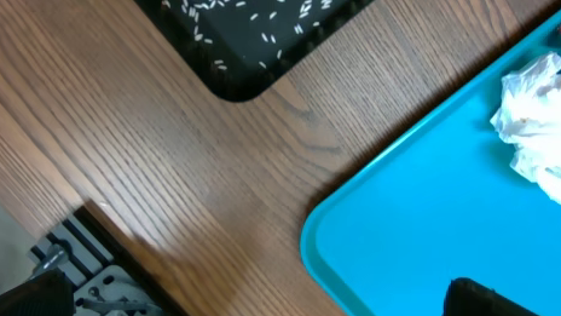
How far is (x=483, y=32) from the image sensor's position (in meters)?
0.301

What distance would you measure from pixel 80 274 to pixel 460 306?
0.319 meters

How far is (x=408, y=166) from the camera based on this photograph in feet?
1.069

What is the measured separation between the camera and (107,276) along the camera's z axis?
1.057 feet

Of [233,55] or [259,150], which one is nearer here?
[233,55]

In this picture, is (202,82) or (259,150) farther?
(259,150)

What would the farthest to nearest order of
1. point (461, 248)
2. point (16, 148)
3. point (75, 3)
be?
point (461, 248)
point (16, 148)
point (75, 3)

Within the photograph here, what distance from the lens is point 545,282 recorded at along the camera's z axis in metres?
0.356

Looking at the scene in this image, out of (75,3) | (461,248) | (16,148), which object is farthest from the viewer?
(461,248)

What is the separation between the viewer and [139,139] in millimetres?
317

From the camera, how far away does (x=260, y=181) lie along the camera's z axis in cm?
32.9

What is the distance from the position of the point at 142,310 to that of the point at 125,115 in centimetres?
16.7

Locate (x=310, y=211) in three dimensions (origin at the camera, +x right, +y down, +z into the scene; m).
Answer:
(0.025, 0.045, 0.337)

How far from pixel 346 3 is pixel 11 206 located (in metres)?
0.327

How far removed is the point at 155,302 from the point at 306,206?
15.2cm

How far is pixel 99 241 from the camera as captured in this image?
1.058ft

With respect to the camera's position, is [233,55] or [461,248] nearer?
[233,55]

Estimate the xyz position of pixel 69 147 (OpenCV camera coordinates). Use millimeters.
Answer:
(-176, -9, 317)

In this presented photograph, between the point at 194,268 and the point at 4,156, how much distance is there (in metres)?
0.188

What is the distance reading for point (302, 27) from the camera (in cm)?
29.5

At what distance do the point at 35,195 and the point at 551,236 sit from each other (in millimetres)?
443

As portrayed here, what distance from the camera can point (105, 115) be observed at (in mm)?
311

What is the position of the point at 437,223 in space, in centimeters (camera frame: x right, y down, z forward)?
(13.2, 5.5, 33.9)
